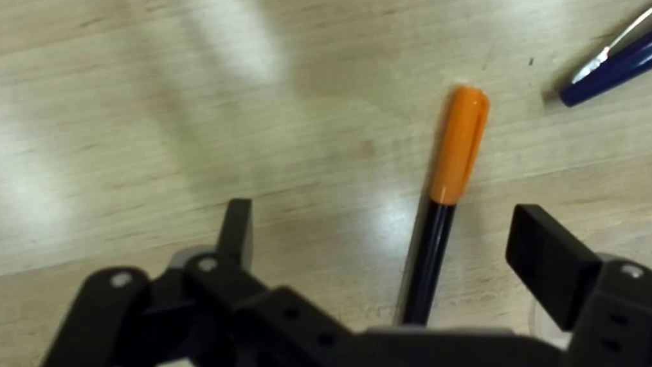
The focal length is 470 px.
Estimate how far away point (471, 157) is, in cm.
16.7
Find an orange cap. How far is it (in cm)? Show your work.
Pixel: (471, 103)
Edge pixels: (445, 204), (475, 88)
Apparent size = √((475 - 445)² + (204 - 88)²) = 120 px
True size ≈ 4.2 cm
Distance = focal length · true size / apparent size = 470 · 4.2 / 120 = 16.4 cm
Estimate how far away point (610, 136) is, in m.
0.169
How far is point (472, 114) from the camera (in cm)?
15.9
